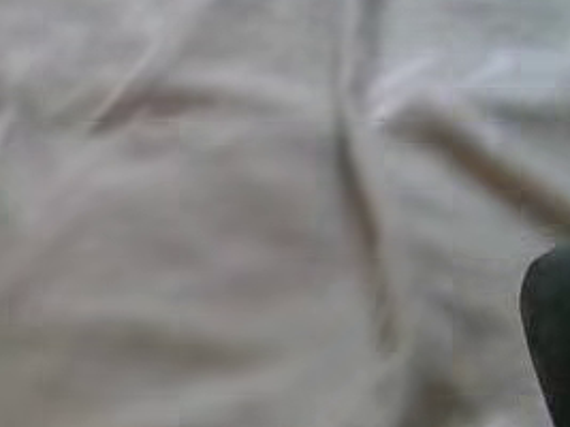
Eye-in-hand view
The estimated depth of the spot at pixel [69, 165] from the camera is 391mm.
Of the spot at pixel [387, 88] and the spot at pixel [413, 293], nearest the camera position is the spot at pixel [413, 293].
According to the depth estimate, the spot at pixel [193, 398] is 302mm from the camera.
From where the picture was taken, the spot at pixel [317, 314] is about 330mm away.
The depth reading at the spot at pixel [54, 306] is 332mm.
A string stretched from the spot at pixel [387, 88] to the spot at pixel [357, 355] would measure 161mm.
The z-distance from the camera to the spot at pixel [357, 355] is 314mm.
